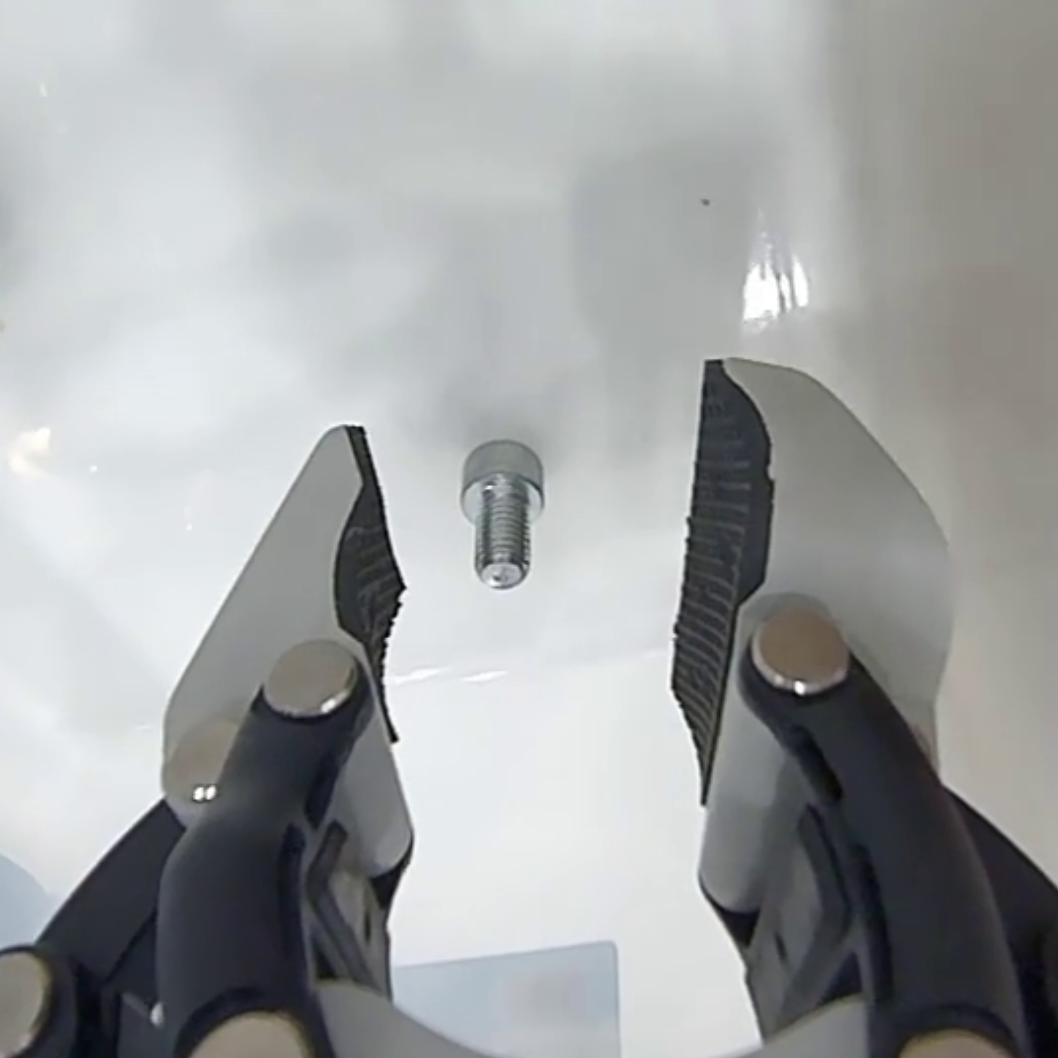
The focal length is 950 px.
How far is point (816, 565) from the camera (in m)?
0.09
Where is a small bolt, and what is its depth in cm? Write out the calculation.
Pixel: (502, 472)
Edges: (501, 441), (501, 589)
Span in pixels = 589 - 441 = 148 px
Real span ≈ 2.3 cm
Depth = focal length · real span / span in pixels = 950 · 2.3 / 148 = 14.8 cm
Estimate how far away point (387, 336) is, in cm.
13.3
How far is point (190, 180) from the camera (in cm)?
11.7
